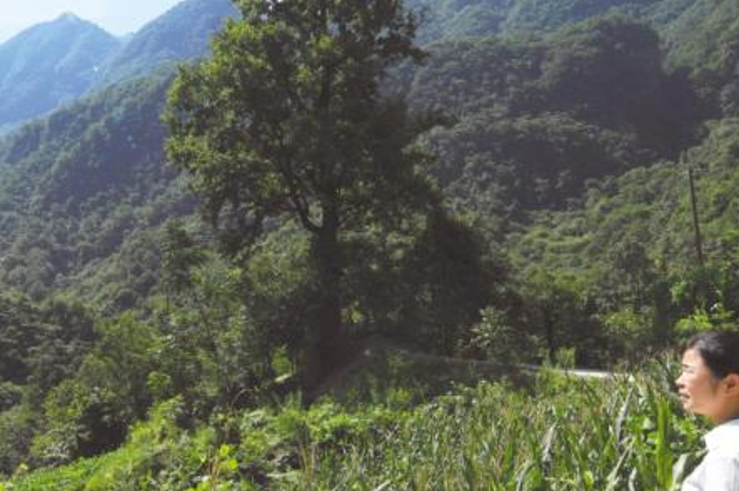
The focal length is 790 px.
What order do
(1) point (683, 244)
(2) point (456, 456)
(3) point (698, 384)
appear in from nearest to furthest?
(3) point (698, 384)
(2) point (456, 456)
(1) point (683, 244)

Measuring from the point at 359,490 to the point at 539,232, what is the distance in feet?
245

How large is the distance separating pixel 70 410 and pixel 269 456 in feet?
38.4

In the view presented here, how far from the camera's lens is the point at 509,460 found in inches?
174

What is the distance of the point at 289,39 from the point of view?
15.7 m

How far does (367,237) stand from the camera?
55.4 ft

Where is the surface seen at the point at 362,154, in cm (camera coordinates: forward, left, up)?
(1495, 22, 171)

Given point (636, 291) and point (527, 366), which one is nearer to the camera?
point (527, 366)

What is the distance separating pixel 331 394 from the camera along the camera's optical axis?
13.4 m

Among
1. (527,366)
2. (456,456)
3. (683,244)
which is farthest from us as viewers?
(683,244)

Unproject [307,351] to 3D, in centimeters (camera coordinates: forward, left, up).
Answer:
(1523, 127, -200)

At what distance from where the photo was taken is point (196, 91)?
15562 millimetres

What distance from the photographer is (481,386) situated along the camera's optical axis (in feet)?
28.6

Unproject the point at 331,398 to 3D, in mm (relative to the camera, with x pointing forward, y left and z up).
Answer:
(13013, 708, -2443)

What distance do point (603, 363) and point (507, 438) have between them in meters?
13.8

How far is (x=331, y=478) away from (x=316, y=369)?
10.4 metres

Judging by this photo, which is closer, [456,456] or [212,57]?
[456,456]

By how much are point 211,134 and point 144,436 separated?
5.98 m

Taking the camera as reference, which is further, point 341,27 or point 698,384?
point 341,27

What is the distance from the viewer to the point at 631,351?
13757 millimetres

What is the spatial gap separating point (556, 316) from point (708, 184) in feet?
190

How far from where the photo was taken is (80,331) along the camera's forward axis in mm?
71561

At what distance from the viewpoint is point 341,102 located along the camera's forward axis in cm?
1541
